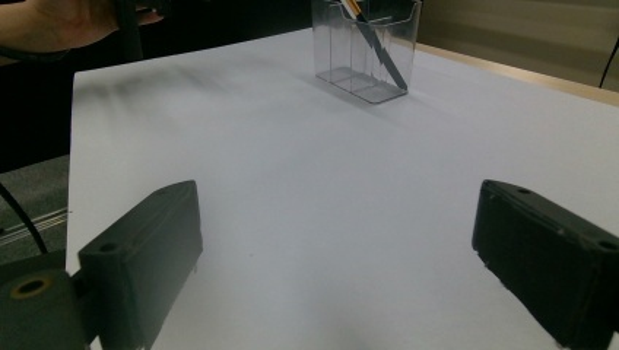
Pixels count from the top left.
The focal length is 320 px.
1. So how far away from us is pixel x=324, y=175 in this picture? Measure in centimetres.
26.2 centimetres
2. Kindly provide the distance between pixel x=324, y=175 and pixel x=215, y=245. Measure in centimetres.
10.2 centimetres
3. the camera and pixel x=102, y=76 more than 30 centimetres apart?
yes
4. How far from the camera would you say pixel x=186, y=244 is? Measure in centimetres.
8.5 centimetres
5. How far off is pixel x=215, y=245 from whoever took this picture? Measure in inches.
8.2 inches
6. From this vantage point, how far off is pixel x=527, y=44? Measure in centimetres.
122.0 centimetres
